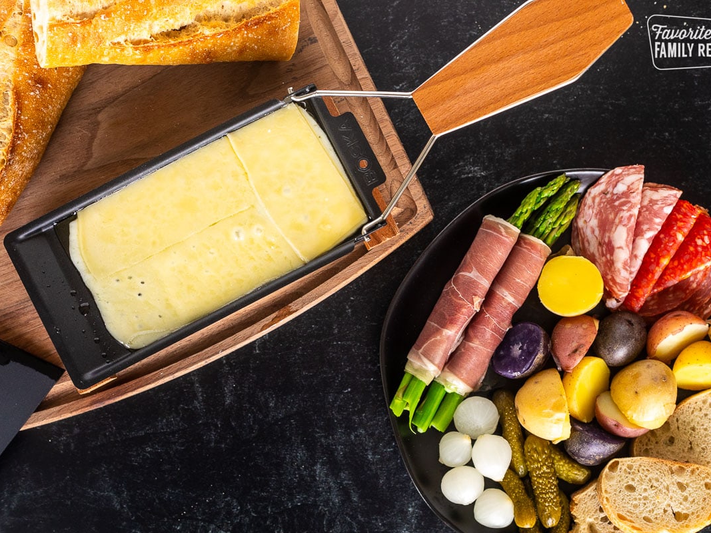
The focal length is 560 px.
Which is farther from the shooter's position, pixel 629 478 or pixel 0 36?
pixel 629 478

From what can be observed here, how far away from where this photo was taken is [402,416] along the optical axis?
2171 mm

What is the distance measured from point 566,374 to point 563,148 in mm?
901

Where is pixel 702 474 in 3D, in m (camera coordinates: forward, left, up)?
(2.01, -1.26, -0.75)

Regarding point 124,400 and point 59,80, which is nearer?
point 59,80

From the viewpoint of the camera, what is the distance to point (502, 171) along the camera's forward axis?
7.42 feet

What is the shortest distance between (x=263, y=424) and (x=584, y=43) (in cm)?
177

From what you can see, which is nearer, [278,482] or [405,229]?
[405,229]

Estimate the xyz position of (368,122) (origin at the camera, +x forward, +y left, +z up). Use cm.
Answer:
(190, -4, 49)

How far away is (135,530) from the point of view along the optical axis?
2297mm

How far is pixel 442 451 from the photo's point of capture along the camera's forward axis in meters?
2.14

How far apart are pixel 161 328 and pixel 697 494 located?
195cm

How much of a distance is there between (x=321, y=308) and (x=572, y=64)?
127 cm

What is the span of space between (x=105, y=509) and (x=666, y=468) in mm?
2176

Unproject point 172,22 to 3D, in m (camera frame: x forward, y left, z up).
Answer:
(1.63, 0.53, 0.70)

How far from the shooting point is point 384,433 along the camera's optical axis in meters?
2.28

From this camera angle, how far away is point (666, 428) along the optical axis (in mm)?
2133

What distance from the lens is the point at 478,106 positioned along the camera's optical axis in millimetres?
1567

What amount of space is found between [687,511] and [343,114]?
186 centimetres

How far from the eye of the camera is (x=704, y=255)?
195 cm

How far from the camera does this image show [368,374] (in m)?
2.27
